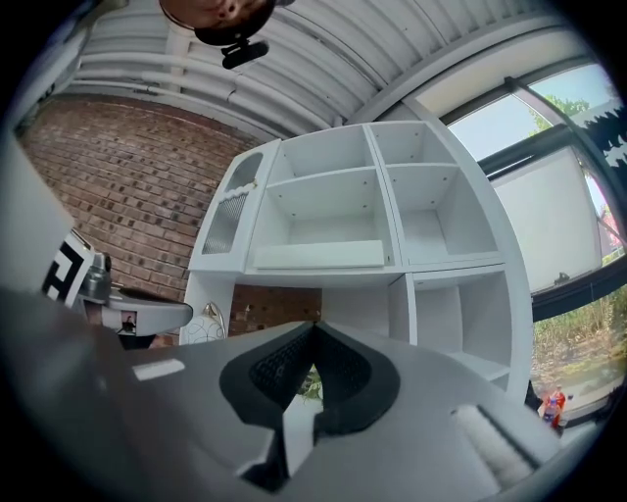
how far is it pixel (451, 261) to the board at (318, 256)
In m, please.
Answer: ~0.30 metres.
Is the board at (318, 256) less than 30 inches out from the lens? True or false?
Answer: True.
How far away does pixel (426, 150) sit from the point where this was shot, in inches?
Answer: ~20 inches.
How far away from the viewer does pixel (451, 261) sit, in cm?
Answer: ~25 centimetres.
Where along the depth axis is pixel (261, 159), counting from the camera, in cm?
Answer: ~58 centimetres.
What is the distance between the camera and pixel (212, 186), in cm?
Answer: ~80 centimetres.
